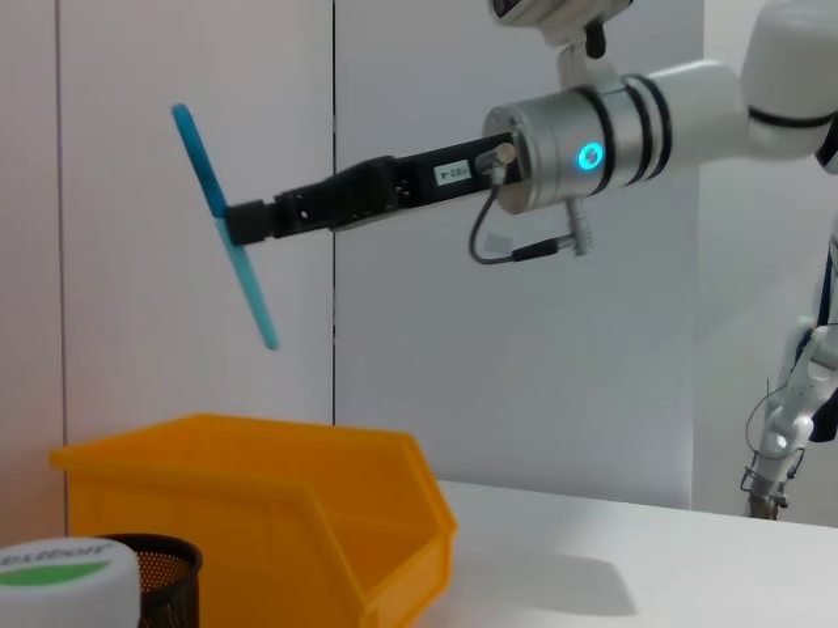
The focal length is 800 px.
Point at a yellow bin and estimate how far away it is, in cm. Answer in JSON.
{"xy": [248, 503], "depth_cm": 43.5}
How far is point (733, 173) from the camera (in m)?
2.44
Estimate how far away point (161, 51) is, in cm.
65.0
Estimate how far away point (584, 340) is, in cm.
84.2
